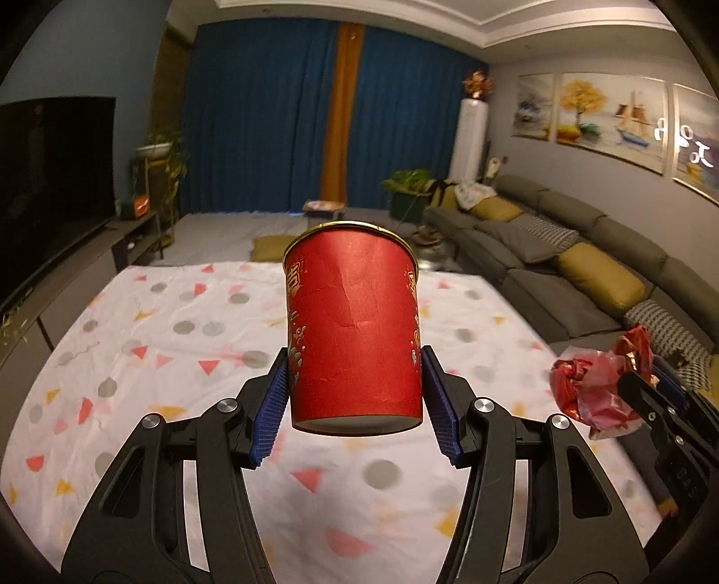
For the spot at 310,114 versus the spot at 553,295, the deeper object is the spot at 310,114.
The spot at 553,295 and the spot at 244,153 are 10.0 ft apart.
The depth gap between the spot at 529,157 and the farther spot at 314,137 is 1.5 ft.
